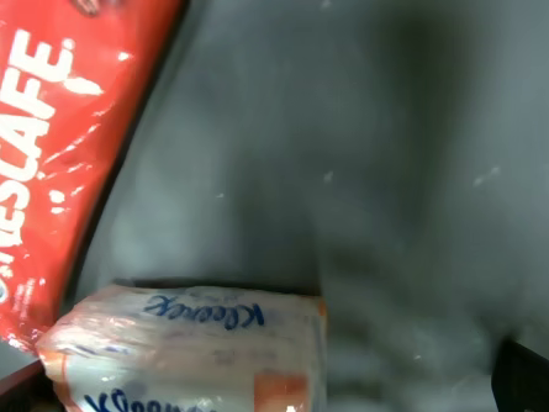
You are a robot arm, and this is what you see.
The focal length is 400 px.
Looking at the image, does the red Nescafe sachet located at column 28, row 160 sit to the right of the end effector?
No.
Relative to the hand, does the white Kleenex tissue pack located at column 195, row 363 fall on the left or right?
Left!
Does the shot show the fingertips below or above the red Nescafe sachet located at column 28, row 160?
Below.
